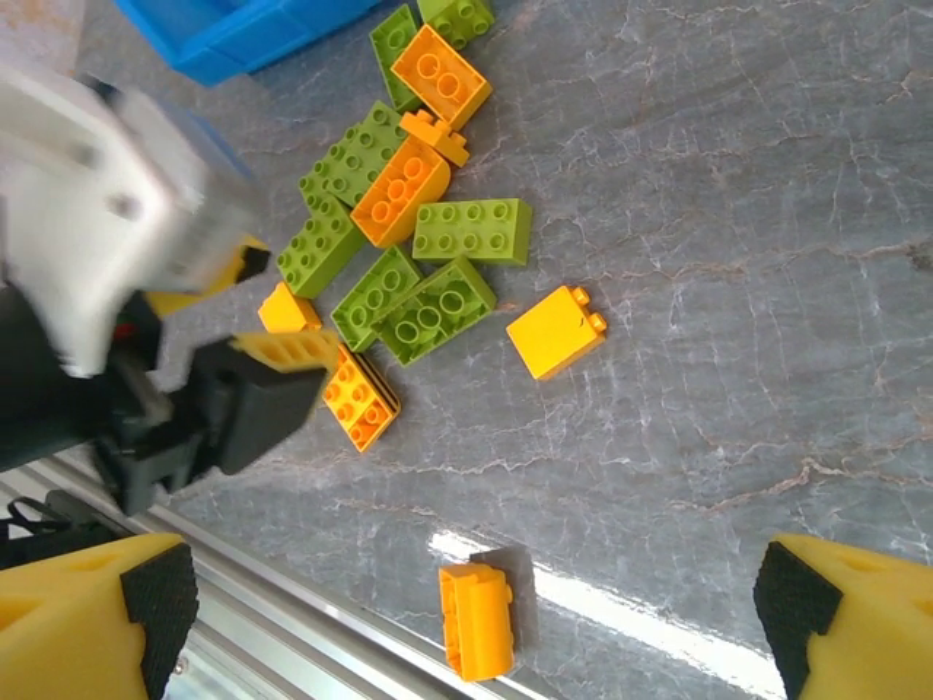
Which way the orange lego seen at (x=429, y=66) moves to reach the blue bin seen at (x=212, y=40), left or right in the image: left.
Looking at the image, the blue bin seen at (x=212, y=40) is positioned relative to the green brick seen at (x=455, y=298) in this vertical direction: up.
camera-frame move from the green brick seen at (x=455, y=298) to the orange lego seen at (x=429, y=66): 0.015 m to the left, 0.131 m up and 0.008 m forward
